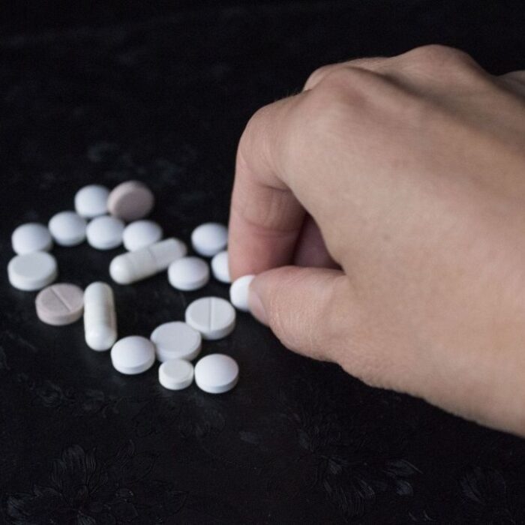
Q: Based on this photo, what's the distance between the capsule at column 100, row 316 and the round white pill at column 211, row 317? A rough figure will do. Say it as you would aloud.
A: one inch
Q: what is distance of the capsule at column 100, row 316 to the camera
A rough figure will do. Say it as you would aloud.
A: eleven inches
Q: What's the distance from my viewpoint to pixel column 390, row 37? A rough figure will do. Say it as you would aloud.
A: sixteen inches
